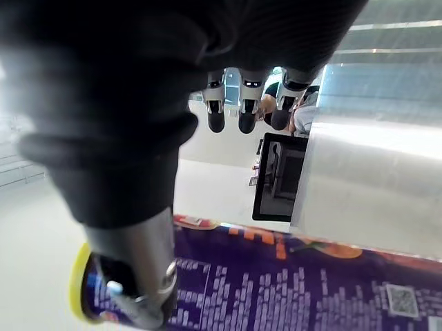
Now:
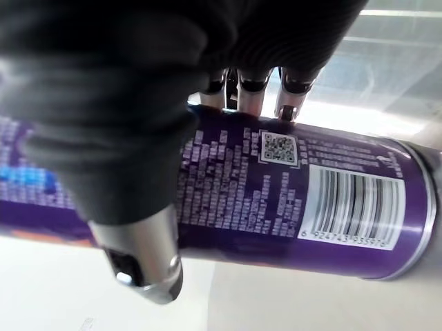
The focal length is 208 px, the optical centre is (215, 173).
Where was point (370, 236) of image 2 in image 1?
out of view
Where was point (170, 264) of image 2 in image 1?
on the gripper
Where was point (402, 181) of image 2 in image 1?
out of view
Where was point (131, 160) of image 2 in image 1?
on the gripper
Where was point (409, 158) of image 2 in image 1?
out of view
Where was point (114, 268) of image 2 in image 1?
on the gripper
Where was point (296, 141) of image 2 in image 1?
moved
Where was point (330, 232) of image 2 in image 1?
out of view
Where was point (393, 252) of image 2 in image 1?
out of view
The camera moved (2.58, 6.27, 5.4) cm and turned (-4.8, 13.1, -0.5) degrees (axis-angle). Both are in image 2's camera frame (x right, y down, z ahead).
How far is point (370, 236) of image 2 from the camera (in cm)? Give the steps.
Same point in image 1: out of view, so can't triangulate
Depth ≈ 9.7 cm
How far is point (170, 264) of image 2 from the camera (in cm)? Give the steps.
Same point in image 1: it moves with the camera, so can't triangulate
Depth ≈ 7.5 cm
